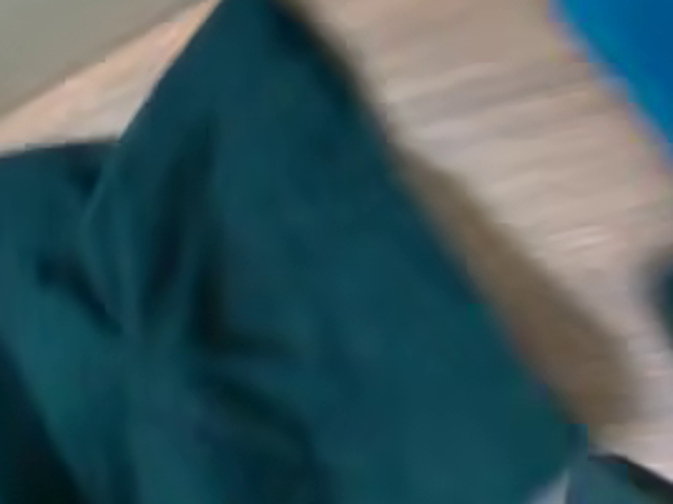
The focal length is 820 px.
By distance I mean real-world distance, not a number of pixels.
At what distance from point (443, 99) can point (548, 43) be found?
0.149ft

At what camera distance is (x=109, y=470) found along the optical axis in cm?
42.9

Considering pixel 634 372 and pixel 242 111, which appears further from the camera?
pixel 242 111

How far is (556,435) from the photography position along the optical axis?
1.022 feet

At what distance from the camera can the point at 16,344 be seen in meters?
0.46

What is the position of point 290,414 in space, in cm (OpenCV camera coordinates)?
(-2.2, 7.1, 36.4)

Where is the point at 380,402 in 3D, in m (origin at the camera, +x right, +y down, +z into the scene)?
(0.016, 0.061, 0.345)

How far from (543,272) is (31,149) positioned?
0.986 feet

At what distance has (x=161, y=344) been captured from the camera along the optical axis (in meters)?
0.39

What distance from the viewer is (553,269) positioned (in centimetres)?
31.9

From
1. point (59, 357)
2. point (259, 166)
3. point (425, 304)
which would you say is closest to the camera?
point (425, 304)

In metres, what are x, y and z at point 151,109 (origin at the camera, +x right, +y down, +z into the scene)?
(-0.092, -0.071, 0.392)

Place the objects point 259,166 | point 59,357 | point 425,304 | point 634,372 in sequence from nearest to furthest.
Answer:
1. point 634,372
2. point 425,304
3. point 259,166
4. point 59,357

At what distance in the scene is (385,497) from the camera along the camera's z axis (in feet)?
1.13

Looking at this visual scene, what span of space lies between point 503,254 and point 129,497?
232mm

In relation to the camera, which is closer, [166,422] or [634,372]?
[634,372]

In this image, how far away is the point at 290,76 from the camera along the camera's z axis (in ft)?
1.18

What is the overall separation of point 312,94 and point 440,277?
3.81 inches

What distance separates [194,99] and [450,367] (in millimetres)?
170

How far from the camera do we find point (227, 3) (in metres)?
0.37

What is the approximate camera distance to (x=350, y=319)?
351 millimetres

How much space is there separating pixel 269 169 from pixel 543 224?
121 mm

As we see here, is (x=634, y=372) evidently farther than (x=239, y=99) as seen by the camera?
No
